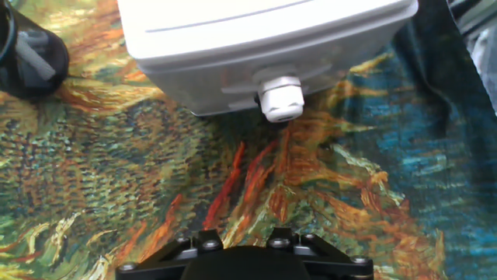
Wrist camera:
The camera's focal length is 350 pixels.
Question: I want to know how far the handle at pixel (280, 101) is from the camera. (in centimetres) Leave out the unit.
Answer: 23

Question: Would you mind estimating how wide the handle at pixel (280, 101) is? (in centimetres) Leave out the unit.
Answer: 3

